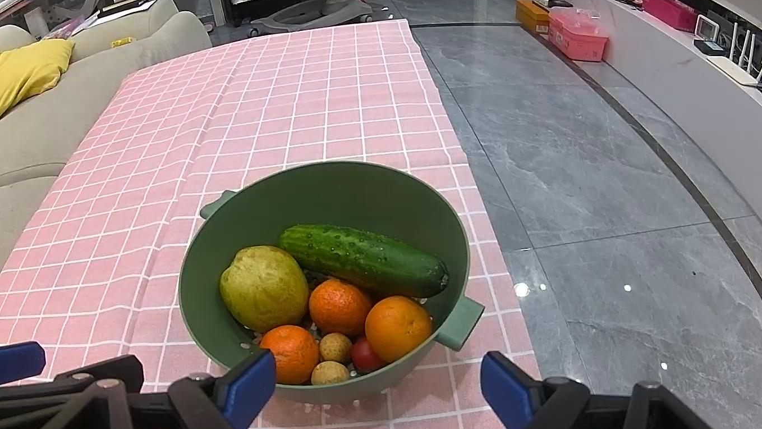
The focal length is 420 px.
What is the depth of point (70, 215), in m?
0.460
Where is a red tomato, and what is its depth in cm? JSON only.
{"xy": [365, 359], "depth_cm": 28.5}
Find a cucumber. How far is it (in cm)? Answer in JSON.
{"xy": [377, 263], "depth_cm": 27.6}
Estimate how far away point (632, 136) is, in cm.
120.2
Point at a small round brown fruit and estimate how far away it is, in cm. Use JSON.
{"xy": [330, 372], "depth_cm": 27.5}
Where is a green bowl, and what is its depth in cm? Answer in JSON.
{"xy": [356, 194], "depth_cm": 34.7}
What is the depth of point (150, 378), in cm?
30.2
